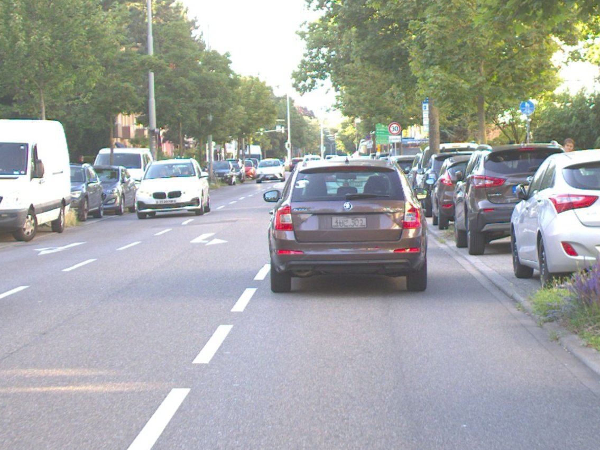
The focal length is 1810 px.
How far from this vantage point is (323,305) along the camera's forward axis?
1797 cm

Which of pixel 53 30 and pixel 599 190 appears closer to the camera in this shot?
pixel 599 190

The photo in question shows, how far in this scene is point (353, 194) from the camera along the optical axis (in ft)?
61.3

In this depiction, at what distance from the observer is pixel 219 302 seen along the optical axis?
1864 centimetres

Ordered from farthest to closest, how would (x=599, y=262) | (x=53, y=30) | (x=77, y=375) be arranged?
(x=53, y=30) > (x=599, y=262) > (x=77, y=375)

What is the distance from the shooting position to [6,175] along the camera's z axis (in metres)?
38.1

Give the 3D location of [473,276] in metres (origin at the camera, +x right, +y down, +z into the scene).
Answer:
(2.08, 0.61, 21.68)

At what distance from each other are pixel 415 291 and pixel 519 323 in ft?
12.1

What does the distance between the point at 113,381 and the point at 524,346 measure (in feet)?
11.9

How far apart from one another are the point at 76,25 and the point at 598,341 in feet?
107

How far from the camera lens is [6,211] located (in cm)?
3597

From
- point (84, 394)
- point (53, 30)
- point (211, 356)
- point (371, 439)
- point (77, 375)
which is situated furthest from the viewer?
point (53, 30)

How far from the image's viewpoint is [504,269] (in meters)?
22.5

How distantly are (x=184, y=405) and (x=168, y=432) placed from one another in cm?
97

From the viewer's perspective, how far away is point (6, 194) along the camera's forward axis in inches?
1483

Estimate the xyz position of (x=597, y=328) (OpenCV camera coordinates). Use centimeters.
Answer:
(244, 85, 1481)

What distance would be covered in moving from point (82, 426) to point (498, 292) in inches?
374

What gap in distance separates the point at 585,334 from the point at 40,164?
25.3 meters

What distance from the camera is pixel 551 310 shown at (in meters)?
15.9

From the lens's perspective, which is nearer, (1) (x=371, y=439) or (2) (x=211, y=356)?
(1) (x=371, y=439)

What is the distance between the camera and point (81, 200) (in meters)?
43.3

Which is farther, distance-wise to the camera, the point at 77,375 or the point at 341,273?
the point at 341,273

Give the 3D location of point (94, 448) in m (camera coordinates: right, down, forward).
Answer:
(-1.07, 1.16, 9.55)
